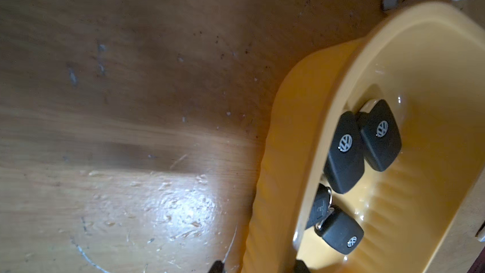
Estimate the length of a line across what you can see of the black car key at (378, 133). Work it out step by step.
Real span ≈ 5.9 cm
Edge pixels: (372, 100), (386, 168)
Span in pixels = √((386 − 372)² + (168 − 100)²) = 69 px
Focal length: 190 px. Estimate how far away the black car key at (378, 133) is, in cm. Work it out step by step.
Distance from the camera = focal length × real span / span in pixels = 190 × 5.9 / 69 = 16.2 cm
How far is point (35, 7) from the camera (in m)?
0.075
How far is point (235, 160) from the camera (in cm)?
13.3
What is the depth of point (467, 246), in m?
0.485
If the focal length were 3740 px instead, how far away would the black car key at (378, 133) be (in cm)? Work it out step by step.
Distance from the camera = focal length × real span / span in pixels = 3740 × 5.9 / 69 = 319.8 cm
